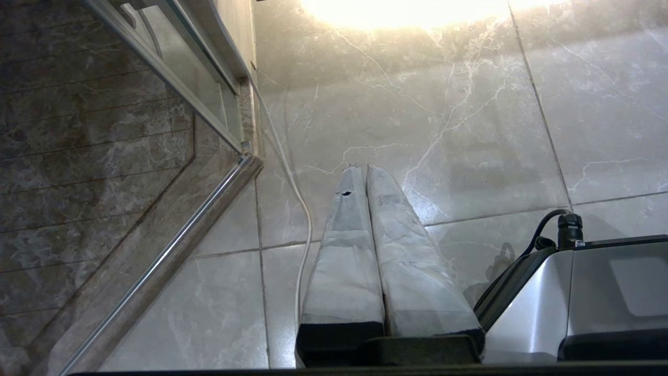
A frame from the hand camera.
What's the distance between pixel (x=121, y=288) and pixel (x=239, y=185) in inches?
about 10.6 inches
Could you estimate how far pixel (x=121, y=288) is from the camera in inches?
about 23.5 inches
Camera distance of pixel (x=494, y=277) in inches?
about 23.0 inches
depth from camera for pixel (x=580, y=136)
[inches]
about 24.9 inches
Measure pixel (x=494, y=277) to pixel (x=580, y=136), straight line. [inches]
about 12.8 inches
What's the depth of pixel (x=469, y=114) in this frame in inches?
about 26.2 inches
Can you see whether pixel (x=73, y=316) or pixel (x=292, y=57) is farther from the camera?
pixel (x=292, y=57)
